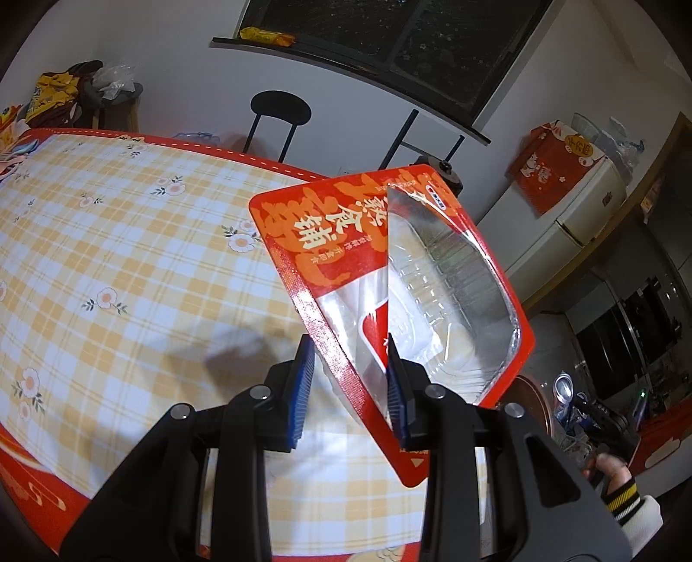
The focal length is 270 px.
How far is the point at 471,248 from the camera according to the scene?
0.482 feet

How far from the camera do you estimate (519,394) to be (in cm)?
48.3

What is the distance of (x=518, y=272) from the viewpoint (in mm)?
1345

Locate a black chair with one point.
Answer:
(280,113)

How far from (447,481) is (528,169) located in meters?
1.77

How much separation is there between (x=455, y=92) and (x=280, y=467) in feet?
5.79

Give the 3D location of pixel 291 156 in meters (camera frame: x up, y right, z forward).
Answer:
(0.645, -0.292, 1.301)

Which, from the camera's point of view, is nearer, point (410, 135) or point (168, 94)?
point (168, 94)

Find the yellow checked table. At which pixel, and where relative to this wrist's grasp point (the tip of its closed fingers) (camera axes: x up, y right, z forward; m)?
(130,268), offset (0.046, -0.277, 0.128)

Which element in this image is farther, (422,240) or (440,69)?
(440,69)

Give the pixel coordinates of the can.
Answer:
[567, 394]

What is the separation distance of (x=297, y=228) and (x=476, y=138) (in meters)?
1.64

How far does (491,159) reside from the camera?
1.42 m

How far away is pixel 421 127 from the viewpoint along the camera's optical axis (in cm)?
123.9

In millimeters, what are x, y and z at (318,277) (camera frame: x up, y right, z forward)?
(0, -11, 105)

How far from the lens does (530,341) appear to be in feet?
0.43

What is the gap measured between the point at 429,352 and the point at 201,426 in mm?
107

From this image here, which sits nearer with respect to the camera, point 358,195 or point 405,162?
point 358,195

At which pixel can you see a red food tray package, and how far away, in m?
(381, 277), 0.117 m

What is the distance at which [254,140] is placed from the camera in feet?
3.87

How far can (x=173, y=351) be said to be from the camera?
23.3cm
